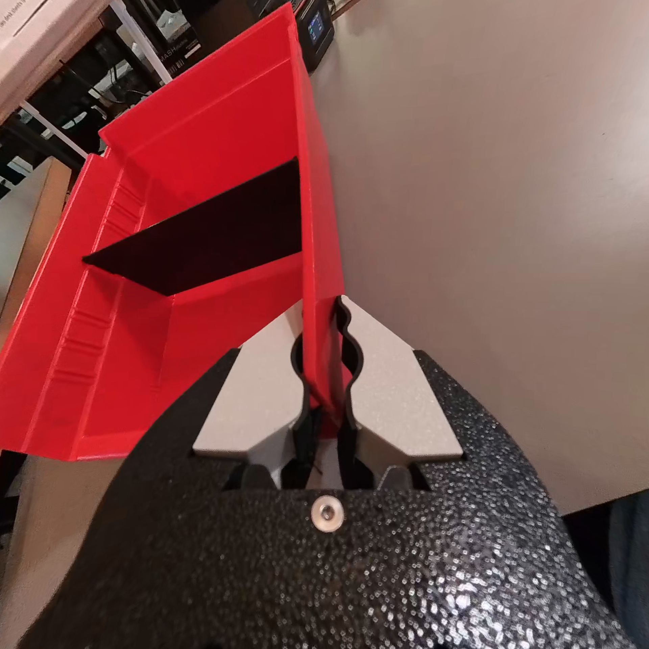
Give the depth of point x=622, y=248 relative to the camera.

about 15.3 cm

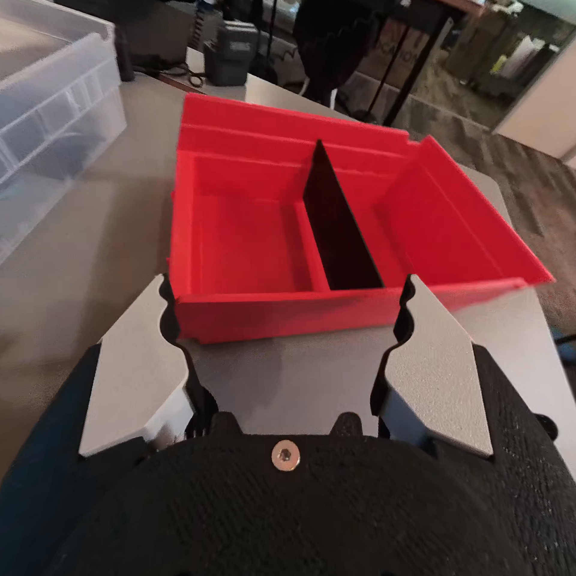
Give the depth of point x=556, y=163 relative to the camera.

about 296.7 cm

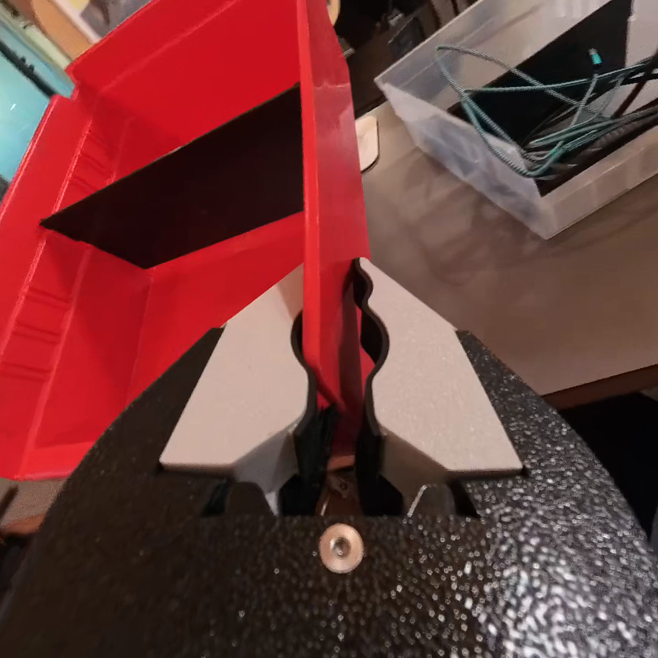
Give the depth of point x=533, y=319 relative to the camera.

about 26.7 cm

